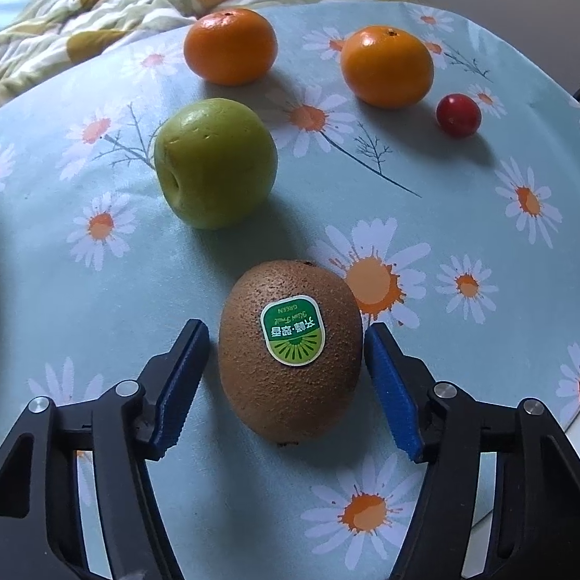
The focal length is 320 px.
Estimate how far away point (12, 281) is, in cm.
12.3
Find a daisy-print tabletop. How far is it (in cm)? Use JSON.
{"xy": [92, 291], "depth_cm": 12.6}
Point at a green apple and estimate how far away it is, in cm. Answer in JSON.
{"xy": [215, 164], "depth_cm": 10.7}
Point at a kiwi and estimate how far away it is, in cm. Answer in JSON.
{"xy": [290, 349], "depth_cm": 9.0}
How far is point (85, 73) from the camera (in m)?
0.193
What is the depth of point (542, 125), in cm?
20.5
